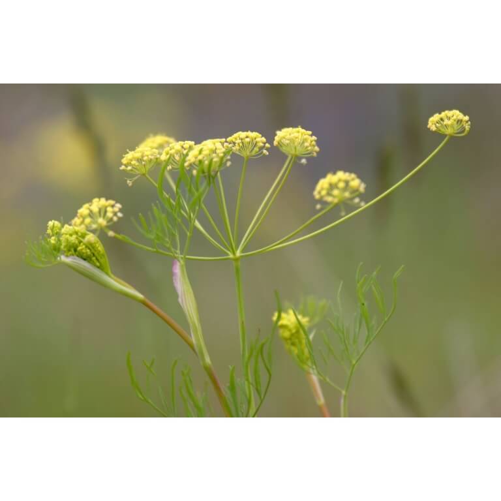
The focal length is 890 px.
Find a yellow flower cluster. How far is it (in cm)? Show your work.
Position in the image: (77, 244)
Edges: (47, 227), (109, 264)
Apparent span = √((109 - 47)² + (264 - 227)²) = 72 px
Real span ≈ 1.9 cm
Depth = focal length · real span / apparent span = 890 · 1.9 / 72 = 23.5 cm
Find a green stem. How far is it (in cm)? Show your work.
Position in the image: (354, 212)
Edges: (241, 255), (450, 137)
Apparent span = √((450 - 241)² + (255 - 137)²) = 240 px
Real span ≈ 6.7 cm
Depth = focal length · real span / apparent span = 890 · 6.7 / 240 = 24.8 cm
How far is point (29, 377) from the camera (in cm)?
32.4
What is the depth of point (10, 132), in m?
0.315
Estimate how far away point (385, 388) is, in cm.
34.4
